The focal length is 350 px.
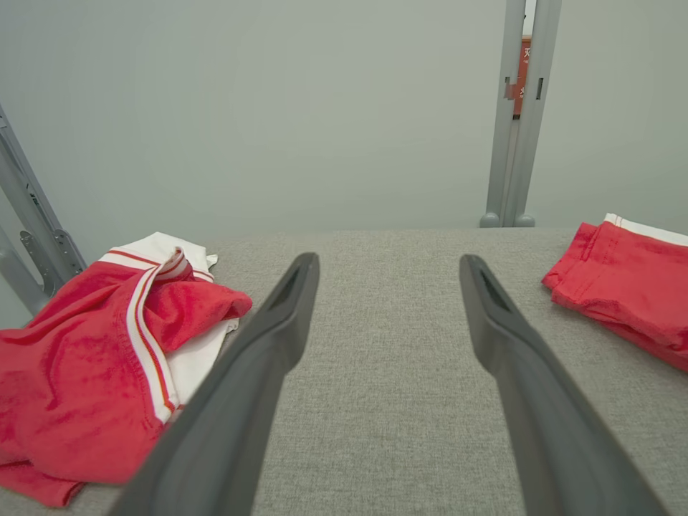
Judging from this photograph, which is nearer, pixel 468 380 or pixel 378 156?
pixel 468 380

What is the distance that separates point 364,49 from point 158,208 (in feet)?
1.801

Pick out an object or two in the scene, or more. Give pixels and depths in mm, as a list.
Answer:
- grey posts (502, 114): 593 mm
- red sign (522, 79): 558 mm

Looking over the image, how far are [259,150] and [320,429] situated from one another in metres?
0.594

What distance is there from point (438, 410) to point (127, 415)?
190 mm

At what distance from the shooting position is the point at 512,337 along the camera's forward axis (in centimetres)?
7.3

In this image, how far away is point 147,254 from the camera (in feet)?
1.107

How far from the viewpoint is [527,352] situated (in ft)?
0.227

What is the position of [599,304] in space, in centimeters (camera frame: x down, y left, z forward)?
(3.4, -18.4, 23.4)

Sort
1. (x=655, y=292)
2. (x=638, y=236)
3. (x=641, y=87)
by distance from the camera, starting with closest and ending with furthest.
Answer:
(x=655, y=292) → (x=638, y=236) → (x=641, y=87)

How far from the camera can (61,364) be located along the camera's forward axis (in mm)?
253

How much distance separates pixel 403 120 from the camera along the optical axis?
0.624 meters

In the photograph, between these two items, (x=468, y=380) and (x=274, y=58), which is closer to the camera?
(x=468, y=380)

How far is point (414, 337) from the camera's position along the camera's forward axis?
0.854 ft

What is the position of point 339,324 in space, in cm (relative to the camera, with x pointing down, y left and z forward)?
(5.3, 0.3, 28.5)

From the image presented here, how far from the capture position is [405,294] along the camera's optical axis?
305mm

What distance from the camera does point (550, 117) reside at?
0.571 m

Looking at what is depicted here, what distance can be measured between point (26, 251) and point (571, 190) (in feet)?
3.889
